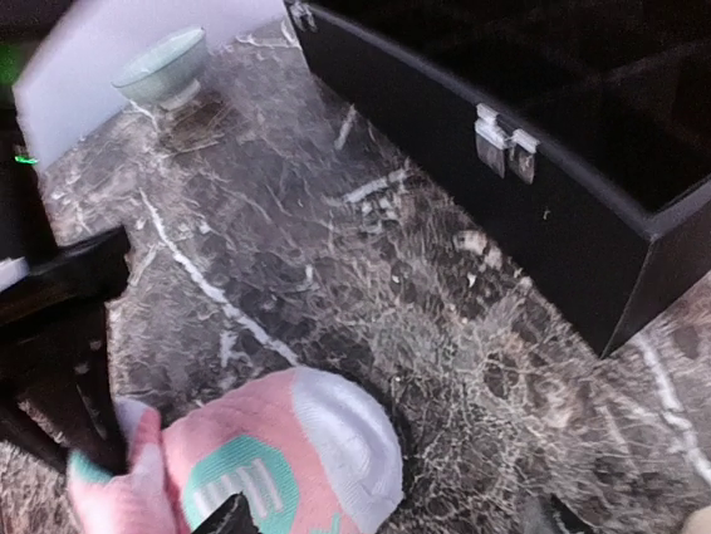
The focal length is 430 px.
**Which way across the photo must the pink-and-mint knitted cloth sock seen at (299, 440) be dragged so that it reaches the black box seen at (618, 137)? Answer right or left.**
right

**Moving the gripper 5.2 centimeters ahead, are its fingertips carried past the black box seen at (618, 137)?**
no

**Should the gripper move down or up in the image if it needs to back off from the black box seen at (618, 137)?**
down

